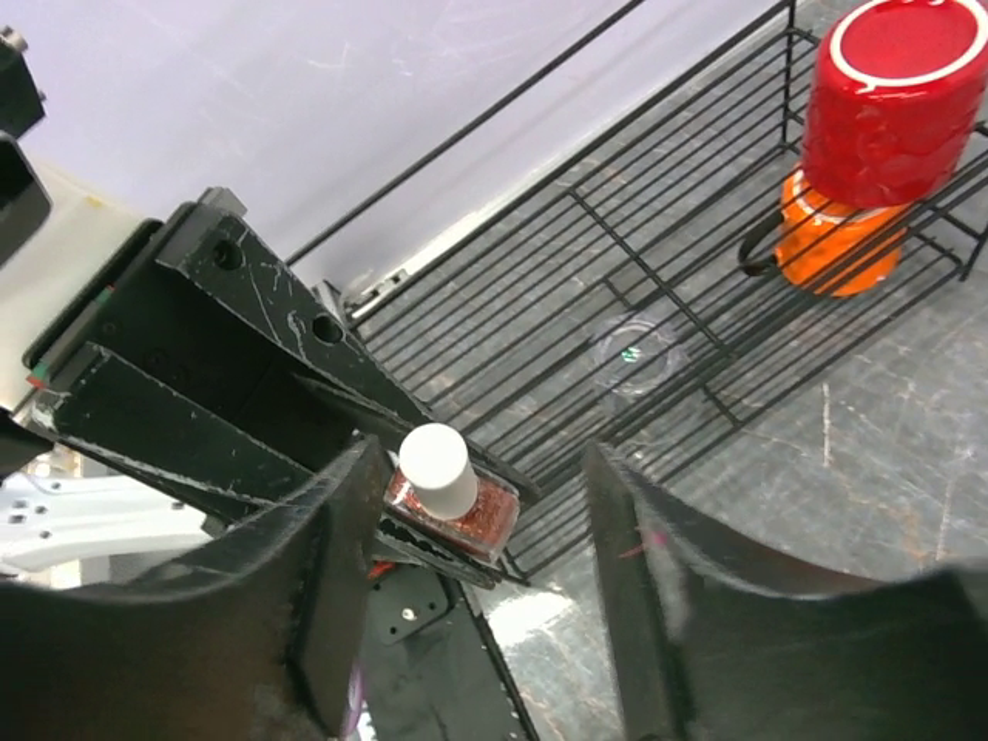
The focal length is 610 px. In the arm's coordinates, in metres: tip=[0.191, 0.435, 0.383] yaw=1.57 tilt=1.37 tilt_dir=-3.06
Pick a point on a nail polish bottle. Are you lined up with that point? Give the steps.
Nail polish bottle: pixel (457, 500)
Where the gripper would land if it went straight down: (483, 456)
Offset right in the picture ≈ -0.008 m
Offset up in the picture ≈ -0.009 m
Picture right, in the arm's axes = (cos(yaw), sin(yaw)) = (cos(1.57), sin(1.57)) = (0.001, 1.000)
Picture up, in the arm's axes = (-sin(yaw), cos(yaw)) = (-1.000, 0.001)
Move = offset right × picture right + offset up × picture up = -0.008 × (0.001, 1.000) + (-0.009) × (-1.000, 0.001) = (0.009, -0.008) m
Target = tip + move = (0.191, 0.435) + (0.009, -0.008) = (0.200, 0.427) m
Distance to move = √(0.009² + (-0.008)²) = 0.012 m
Lined up (within 0.02 m)? 0.012 < 0.02, so yes
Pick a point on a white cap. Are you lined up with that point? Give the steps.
White cap: pixel (434, 459)
Where the gripper would land if it went straight down: (483, 456)
Offset right in the picture ≈ -0.007 m
Offset up in the picture ≈ -0.004 m
Picture right, in the arm's axes = (cos(yaw), sin(yaw)) = (cos(1.57), sin(1.57)) = (0.001, 1.000)
Picture up, in the arm's axes = (-sin(yaw), cos(yaw)) = (-1.000, 0.001)
Move = offset right × picture right + offset up × picture up = -0.007 × (0.001, 1.000) + (-0.004) × (-1.000, 0.001) = (0.004, -0.007) m
Target = tip + move = (0.191, 0.435) + (0.004, -0.007) = (0.195, 0.428) m
Distance to move = √(0.004² + (-0.007)²) = 0.008 m
Lined up (within 0.02 m)? 0.008 < 0.02, so yes
